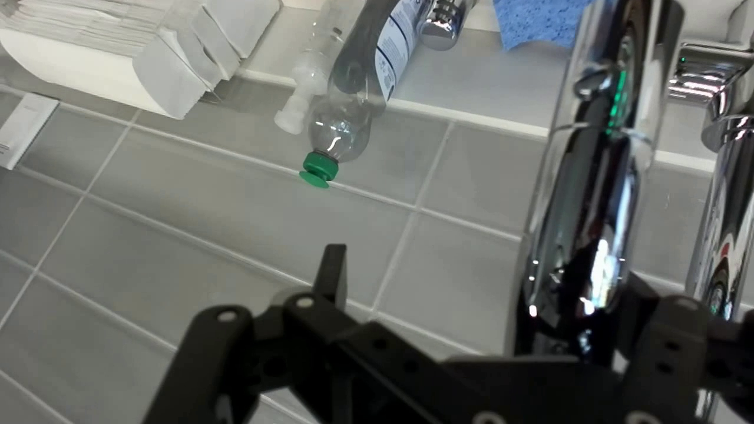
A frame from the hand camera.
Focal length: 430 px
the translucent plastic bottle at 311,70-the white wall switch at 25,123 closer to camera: translucent plastic bottle
